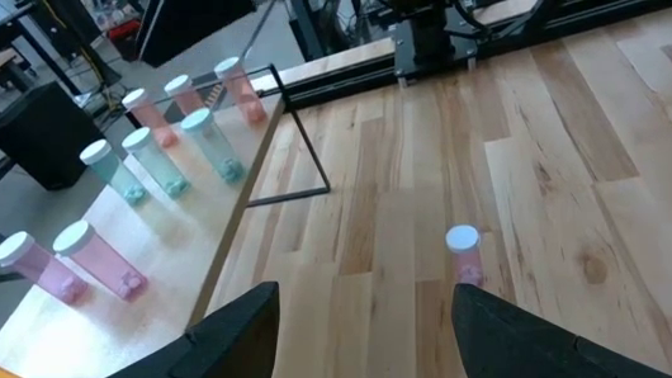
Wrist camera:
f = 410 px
The gripper backs away from the white cap at pixel (x=19, y=242) by moving to the right.
Best lateral move for the gripper to line up with the pink bottle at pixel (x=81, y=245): left.
